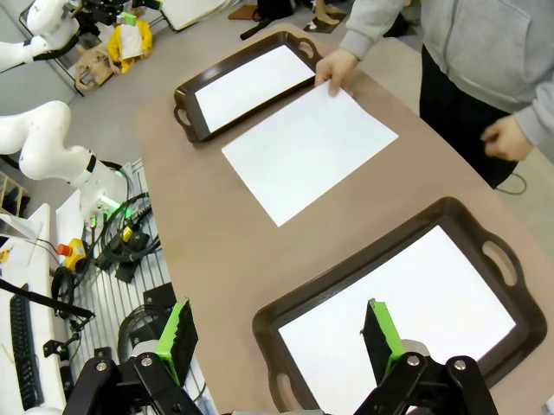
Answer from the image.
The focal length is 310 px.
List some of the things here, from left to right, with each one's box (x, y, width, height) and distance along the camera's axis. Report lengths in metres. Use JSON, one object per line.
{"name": "red emergency stop button", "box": [57, 244, 16, 13], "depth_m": 0.805}
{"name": "brown serving tray", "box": [174, 31, 148, 112], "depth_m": 0.802}
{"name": "brown serving tray", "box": [253, 197, 294, 215], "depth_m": 0.338}

